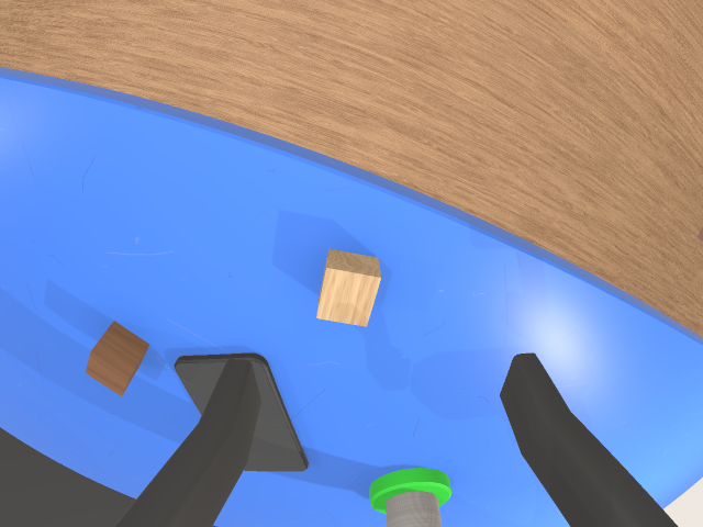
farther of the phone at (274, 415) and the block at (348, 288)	The phone
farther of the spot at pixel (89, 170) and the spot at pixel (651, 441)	The spot at pixel (651, 441)
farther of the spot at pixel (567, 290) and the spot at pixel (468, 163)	The spot at pixel (468, 163)
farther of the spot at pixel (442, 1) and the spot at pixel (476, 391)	The spot at pixel (442, 1)
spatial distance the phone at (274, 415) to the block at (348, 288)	147 mm
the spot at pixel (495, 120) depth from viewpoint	1038 mm
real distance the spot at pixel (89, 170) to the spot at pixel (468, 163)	1104 mm
